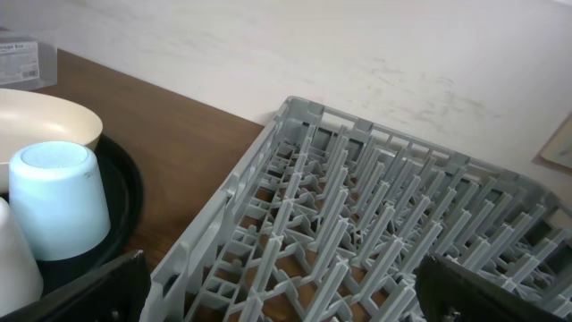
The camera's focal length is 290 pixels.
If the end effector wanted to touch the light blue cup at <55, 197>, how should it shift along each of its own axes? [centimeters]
In gripper coordinates, the offset from the fingertips to the light blue cup at <55, 197> is 18.1 centimeters to the left, 5.0 centimeters down and 12.1 centimeters forward.
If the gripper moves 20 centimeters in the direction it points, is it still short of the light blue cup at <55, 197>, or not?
No.
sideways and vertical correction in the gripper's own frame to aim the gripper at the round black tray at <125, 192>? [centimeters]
To center the round black tray at <125, 192> on the tool axis, the gripper moves 19.0 centimeters to the left and 10.7 centimeters down.
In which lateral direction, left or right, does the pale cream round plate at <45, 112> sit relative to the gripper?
The pale cream round plate at <45, 112>? left.
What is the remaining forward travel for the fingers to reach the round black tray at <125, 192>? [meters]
Roughly 0.223 meters ahead of the tips.
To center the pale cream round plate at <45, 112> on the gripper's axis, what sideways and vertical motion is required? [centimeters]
Move 32.3 centimeters to the left and 3.0 centimeters down.
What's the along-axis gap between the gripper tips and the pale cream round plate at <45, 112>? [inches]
That'd be 12.0 inches.
